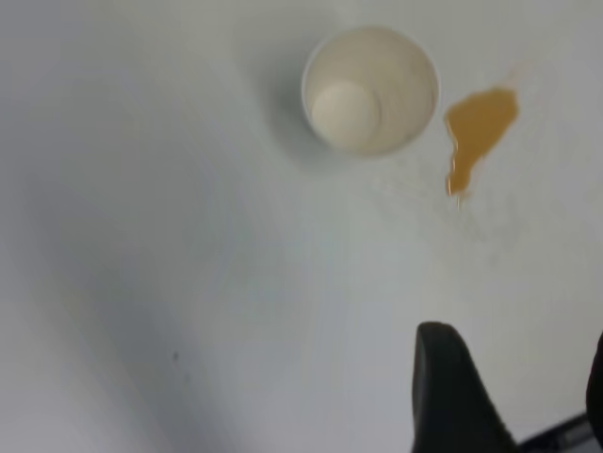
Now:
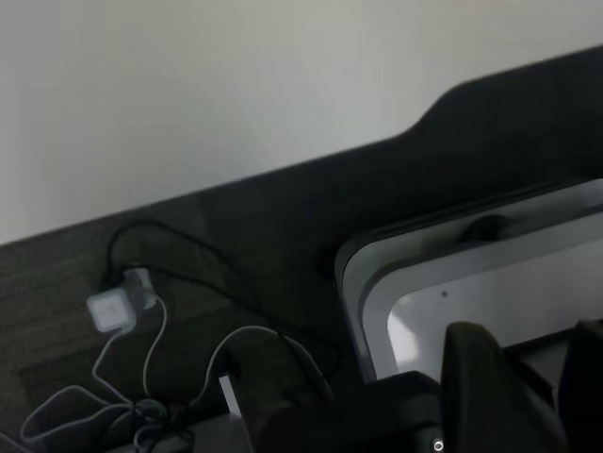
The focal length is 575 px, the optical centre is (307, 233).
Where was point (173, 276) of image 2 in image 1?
out of view
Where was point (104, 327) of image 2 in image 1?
out of view
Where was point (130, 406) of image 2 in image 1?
out of view
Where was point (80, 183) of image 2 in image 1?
out of view
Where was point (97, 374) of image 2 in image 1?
out of view
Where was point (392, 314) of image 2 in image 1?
out of view
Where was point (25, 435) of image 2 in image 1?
out of view
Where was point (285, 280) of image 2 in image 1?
out of view
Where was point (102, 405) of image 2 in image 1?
out of view
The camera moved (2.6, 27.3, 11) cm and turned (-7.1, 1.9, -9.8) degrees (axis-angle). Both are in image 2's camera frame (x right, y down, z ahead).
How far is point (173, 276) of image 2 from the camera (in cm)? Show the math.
Same point in image 1: out of view, so can't triangulate
Estimated depth ≈ 138.7 cm
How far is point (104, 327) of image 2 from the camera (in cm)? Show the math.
Same point in image 1: out of view, so can't triangulate
Estimated depth ≈ 120.9 cm
